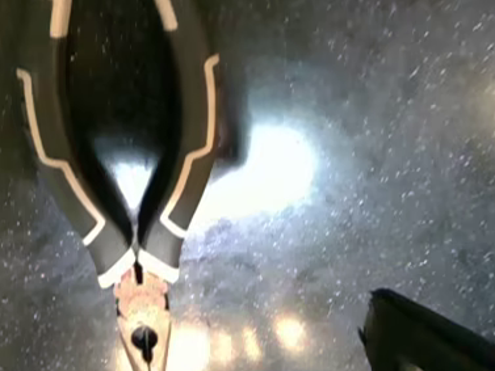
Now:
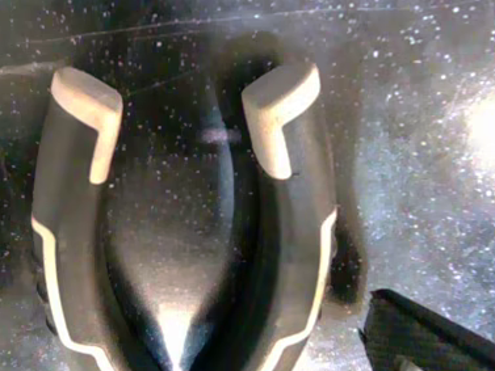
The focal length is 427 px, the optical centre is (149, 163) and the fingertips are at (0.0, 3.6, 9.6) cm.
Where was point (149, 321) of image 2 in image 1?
[110, 178]
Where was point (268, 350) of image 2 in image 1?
[182, 162]
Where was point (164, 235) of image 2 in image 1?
[112, 97]
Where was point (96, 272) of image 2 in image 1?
[64, 112]
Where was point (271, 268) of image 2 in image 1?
[179, 105]
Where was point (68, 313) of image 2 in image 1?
[43, 136]
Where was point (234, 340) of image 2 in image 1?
[164, 169]
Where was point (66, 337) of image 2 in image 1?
[42, 155]
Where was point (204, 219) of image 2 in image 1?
[138, 84]
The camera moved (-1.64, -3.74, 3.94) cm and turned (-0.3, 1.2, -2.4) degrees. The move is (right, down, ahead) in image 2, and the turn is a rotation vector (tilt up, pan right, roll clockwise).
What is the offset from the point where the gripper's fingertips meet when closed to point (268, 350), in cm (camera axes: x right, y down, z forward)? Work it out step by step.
Same point in image 1: (182, 162)
Lens distortion: small
Corrected for the turn = (182, 162) rotated by (0.3, -1.2, 2.4) degrees = (173, 161)
Disparity in y = 161 − 350 = -189 px
Pixels from centre = 161 − 163 = -2 px
Depth = (focal length × move down − pixels from centre × move ahead) ÷ disparity = (427 × (-3.74) − (-2) × 3.94) ÷ (-189) = (-1596.98 − (-7.88)) ÷ (-189) = -1589.1 ÷ (-189) = 8.4 cm
Right of the camera = (x − centre x) × depth ÷ focal length = (268 − 149) × 8.4 ÷ 427 = 2.3 cm
Down from the camera = (y − centre y) × depth ÷ focal length = (350 − 163) × 8.4 ÷ 427 = 3.7 cm
From the fingertips = (right, down, depth) − fingertips = (2.3, 3.7, 8.4) − (0.0, 3.6, 9.6) = (2.3, 0.1, -1.2) cm
Would the fingertips close on that exact spot? maybe
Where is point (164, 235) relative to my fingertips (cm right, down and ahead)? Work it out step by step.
Same point in image 1: (112, 97)
Lens distortion: small
Corrected for the turn = (112, 97) rotated by (0.3, -1.2, 2.4) degrees = (106, 93)
Disparity in y = 93 − 235 = -142 px
Pixels from centre = 93 − 163 = -70 px
Depth = (focal length × move down − pixels from centre × move ahead) ÷ disparity = (427 × (-3.74) − (-70) × 3.94) ÷ (-142) = (-1596.98 − (-275.8)) ÷ (-142) = -1321.18 ÷ (-142) = 9.3 cm
Right of the camera = (x − centre x) × depth ÷ focal length = (164 − 149) × 9.3 ÷ 427 = 0.3 cm
Down from the camera = (y − centre y) × depth ÷ focal length = (235 − 163) × 9.3 ÷ 427 = 1.6 cm
From the fingertips = (right, down, depth) − fingertips = (0.3, 1.6, 9.3) − (0.0, 3.6, 9.6) = (0.3, -2.0, -0.3) cm
Would the fingertips close on that exact spot? no
